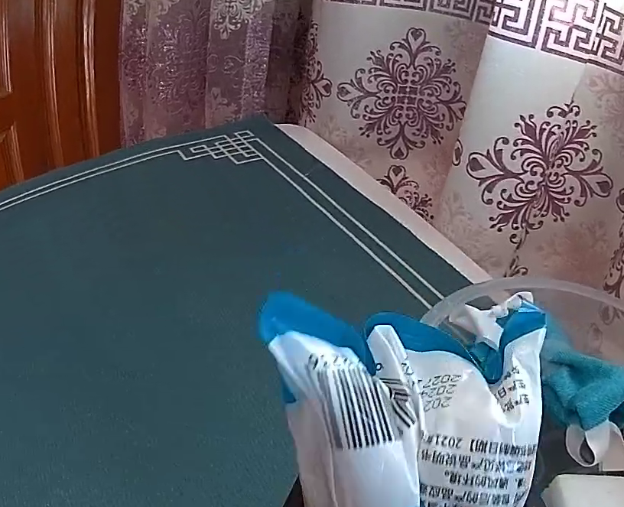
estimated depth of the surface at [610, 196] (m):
0.33
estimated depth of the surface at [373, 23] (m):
0.42
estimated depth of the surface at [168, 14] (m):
0.47
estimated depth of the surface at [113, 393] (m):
0.23
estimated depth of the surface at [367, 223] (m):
0.37
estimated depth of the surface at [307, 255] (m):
0.33
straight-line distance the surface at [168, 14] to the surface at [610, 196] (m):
0.48
